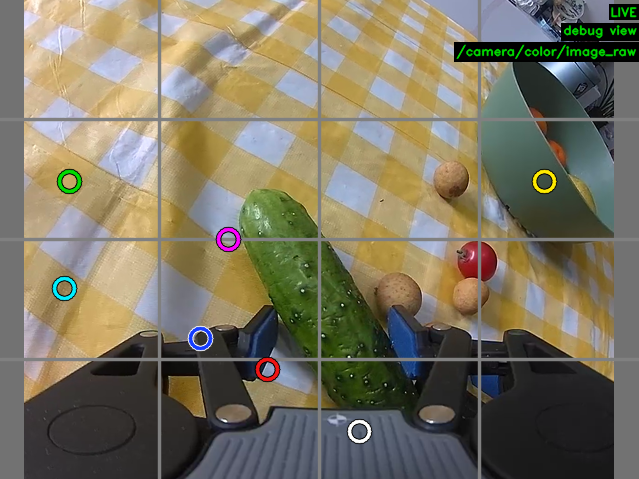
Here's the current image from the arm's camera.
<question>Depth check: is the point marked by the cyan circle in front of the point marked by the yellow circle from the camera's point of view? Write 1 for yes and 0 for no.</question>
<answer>1</answer>
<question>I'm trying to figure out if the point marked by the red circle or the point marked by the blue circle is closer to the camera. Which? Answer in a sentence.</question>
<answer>Of the point marked by the blue circle and the point marked by the red circle, the one nearer the lens is the point marked by the blue circle.</answer>
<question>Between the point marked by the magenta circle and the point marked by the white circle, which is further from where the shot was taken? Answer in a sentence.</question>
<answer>Of the point marked by the white circle and the point marked by the magenta circle, the one farther from the camera is the point marked by the magenta circle.</answer>
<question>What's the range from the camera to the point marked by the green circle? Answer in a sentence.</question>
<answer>The distance between the lens and the point marked by the green circle is 5.9 inches.</answer>
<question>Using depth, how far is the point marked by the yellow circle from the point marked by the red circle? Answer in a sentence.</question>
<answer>The point marked by the yellow circle and the point marked by the red circle are 8.8 inches apart.</answer>
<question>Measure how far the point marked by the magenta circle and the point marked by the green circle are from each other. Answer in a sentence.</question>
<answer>The straight-line distance between the point marked by the magenta circle and the point marked by the green circle is 3.8 inches.</answer>
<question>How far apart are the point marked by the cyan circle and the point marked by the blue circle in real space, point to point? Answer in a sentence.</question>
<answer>The distance of the point marked by the cyan circle from the point marked by the blue circle is about 3.7 inches.</answer>
